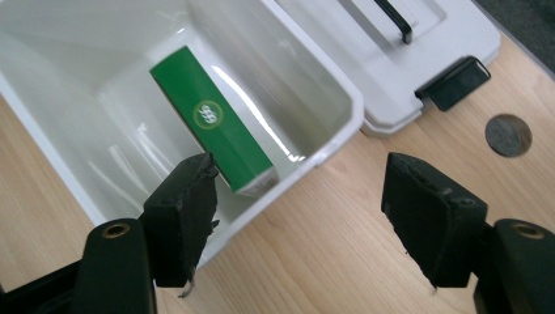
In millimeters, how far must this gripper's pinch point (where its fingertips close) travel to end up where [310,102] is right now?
141

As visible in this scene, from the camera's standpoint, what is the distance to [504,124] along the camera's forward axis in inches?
12.06

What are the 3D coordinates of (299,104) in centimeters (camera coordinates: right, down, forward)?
(2.1, -5.1, 27.3)

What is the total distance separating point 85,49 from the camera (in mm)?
277

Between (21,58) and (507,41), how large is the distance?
48.5 centimetres

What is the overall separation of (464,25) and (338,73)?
0.22m

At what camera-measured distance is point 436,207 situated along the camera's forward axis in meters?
0.07

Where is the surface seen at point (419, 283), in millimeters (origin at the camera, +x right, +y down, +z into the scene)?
(141, 125, 279)

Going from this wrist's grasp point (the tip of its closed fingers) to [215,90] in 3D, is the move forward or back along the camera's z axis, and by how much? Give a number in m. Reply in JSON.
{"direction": "forward", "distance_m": 0.051}

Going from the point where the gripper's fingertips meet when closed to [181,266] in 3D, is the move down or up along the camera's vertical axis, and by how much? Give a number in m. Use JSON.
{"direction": "down", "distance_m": 0.021}

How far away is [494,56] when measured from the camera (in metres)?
0.30

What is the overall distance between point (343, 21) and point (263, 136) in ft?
0.49

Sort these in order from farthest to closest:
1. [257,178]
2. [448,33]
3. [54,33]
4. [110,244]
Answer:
[448,33] > [54,33] > [257,178] > [110,244]

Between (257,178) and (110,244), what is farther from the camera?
(257,178)

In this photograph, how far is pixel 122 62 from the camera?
1.016ft

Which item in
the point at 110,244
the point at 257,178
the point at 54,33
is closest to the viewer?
the point at 110,244

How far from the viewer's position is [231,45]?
1.024ft

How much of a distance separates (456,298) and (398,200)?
0.865ft

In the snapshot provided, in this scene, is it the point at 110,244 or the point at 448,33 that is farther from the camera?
the point at 448,33

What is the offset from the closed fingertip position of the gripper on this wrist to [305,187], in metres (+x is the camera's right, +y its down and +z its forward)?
(0.021, 0.026, 0.184)

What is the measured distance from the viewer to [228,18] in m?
0.27

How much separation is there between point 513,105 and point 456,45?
9.5cm

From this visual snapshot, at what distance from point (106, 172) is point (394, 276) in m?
0.30

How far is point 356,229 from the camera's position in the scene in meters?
0.29

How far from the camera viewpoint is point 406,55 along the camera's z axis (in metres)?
0.29

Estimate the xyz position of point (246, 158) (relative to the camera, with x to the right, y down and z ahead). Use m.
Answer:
(-0.016, 0.001, 0.155)

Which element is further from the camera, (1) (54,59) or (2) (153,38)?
(2) (153,38)
